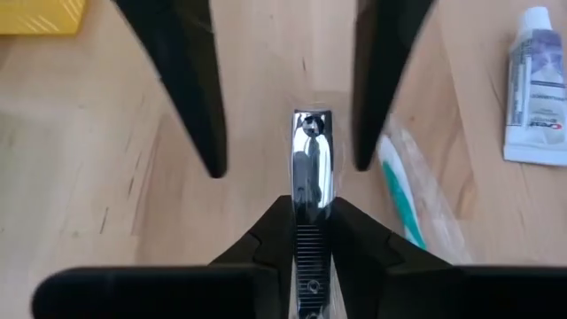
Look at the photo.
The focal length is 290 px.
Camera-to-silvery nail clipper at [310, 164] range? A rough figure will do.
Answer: 9 cm
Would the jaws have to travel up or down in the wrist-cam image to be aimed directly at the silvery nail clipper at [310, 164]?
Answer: up
